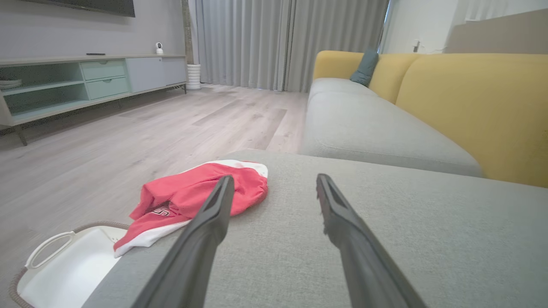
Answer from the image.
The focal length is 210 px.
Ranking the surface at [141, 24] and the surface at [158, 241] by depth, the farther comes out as the surface at [141, 24].
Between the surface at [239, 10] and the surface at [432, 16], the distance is 2.81 meters.
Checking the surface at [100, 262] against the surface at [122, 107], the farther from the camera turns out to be the surface at [122, 107].
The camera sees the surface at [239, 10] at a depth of 3.36 meters.
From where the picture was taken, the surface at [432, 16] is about 1.74 meters away.
